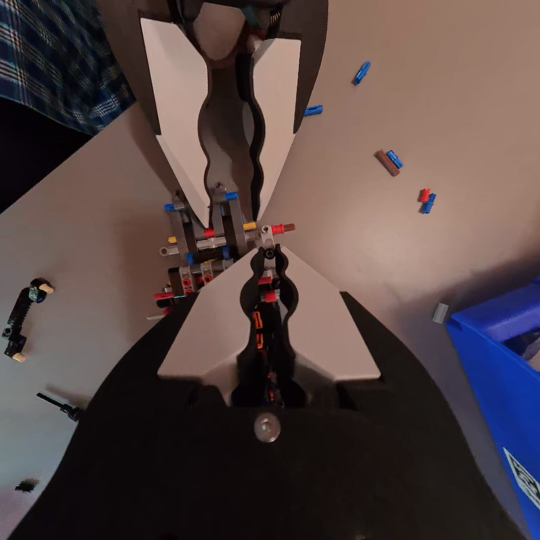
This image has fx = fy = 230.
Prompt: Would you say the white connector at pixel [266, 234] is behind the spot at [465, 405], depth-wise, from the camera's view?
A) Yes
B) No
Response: B)

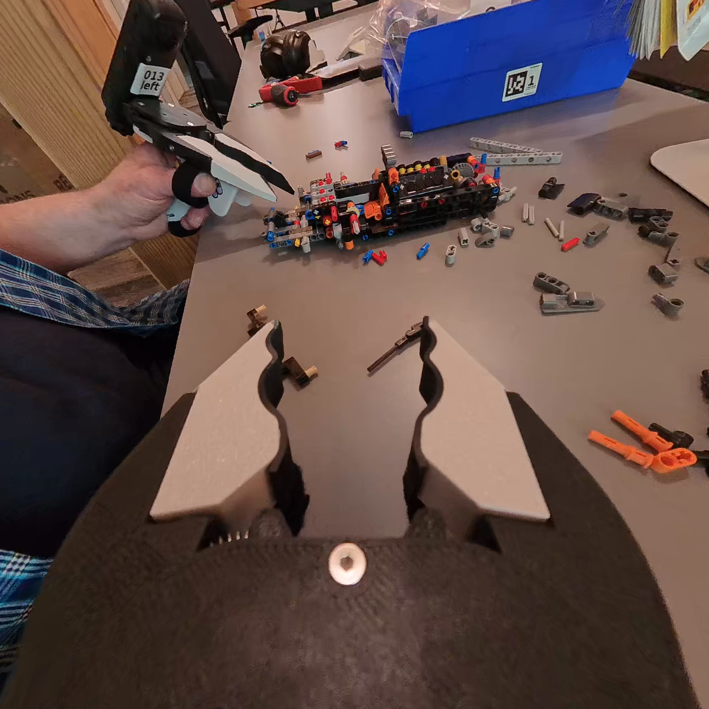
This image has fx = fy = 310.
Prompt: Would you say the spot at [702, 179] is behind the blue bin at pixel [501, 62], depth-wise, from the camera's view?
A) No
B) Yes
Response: A)

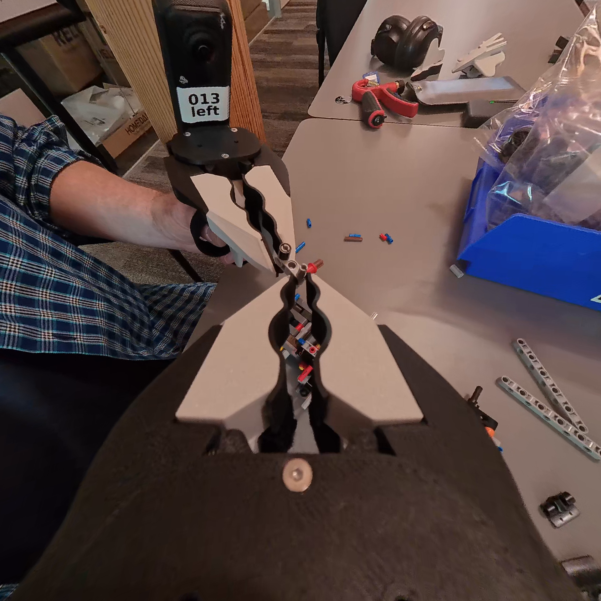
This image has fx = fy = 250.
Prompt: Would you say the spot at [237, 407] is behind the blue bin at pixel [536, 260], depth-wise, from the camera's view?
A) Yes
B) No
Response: B)

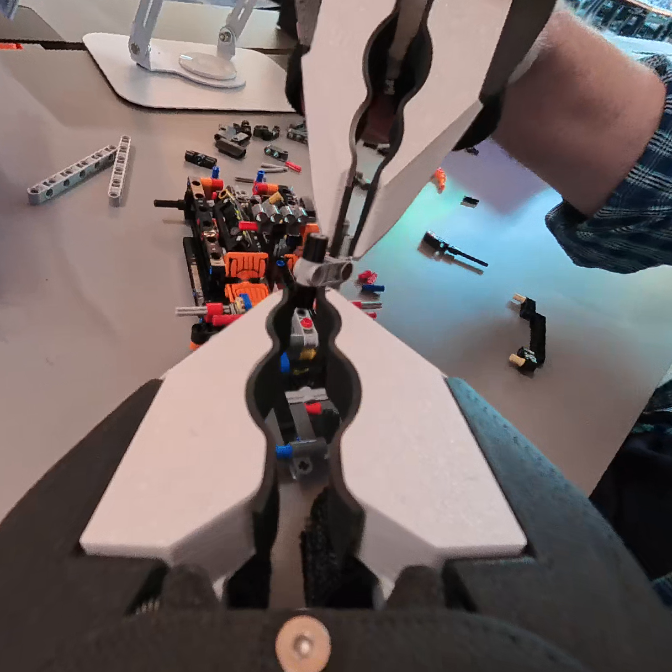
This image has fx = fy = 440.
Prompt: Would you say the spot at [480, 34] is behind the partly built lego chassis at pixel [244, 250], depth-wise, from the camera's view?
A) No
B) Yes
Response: A)

